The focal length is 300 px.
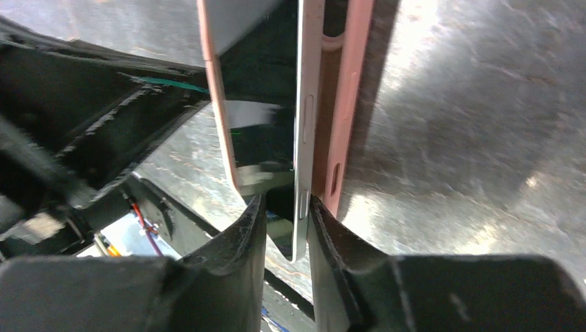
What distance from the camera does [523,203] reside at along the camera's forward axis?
0.312 ft

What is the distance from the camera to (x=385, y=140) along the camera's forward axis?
11.6 cm

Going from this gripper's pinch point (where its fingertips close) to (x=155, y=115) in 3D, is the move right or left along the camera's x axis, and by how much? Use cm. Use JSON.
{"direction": "left", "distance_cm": 6.3}

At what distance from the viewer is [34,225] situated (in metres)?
0.107

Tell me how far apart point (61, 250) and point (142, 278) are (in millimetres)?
380

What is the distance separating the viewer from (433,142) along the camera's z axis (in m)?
0.104

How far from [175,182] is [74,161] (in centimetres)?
17.3

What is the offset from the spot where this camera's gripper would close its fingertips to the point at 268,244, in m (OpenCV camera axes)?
(-0.016, 0.043, 0.081)

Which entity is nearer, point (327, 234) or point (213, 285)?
point (213, 285)

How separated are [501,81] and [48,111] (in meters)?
0.160

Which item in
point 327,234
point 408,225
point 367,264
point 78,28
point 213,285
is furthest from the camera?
point 78,28

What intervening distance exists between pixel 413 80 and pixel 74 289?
0.329ft

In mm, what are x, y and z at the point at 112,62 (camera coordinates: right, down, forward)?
(-75, -44, 125)

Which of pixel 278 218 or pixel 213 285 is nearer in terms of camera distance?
pixel 213 285

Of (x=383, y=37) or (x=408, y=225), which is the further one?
(x=408, y=225)

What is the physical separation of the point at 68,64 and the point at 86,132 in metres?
0.028

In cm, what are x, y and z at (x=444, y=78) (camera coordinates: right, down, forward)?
(4.7, -2.7, 9.1)

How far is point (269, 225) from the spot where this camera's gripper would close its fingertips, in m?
0.015

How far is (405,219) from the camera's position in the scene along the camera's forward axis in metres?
0.130

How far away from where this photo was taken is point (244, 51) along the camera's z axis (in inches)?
4.86

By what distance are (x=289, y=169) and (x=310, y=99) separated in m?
0.035

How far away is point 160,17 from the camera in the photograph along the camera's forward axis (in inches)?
6.65

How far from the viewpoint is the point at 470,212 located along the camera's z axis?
0.356ft

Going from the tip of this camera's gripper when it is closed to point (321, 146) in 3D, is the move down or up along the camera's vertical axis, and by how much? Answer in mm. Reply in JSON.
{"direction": "up", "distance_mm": 26}

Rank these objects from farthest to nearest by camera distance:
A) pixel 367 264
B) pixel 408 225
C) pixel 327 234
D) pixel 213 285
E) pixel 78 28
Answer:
pixel 78 28 → pixel 408 225 → pixel 327 234 → pixel 367 264 → pixel 213 285

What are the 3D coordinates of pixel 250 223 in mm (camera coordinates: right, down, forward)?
(-14, 20, 103)

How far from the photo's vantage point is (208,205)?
0.268 meters
